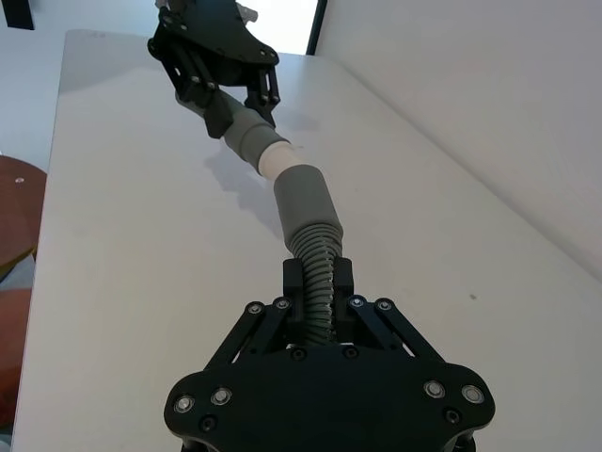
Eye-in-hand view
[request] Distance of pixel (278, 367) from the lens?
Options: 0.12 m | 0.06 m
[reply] 0.12 m
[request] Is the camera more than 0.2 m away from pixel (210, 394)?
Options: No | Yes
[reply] No
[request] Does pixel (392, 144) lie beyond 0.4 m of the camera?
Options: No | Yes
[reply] Yes
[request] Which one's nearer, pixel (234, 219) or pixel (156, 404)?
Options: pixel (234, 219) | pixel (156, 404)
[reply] pixel (156, 404)
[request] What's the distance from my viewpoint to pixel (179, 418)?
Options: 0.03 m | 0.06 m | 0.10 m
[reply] 0.10 m
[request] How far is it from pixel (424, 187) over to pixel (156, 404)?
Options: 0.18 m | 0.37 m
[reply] 0.37 m
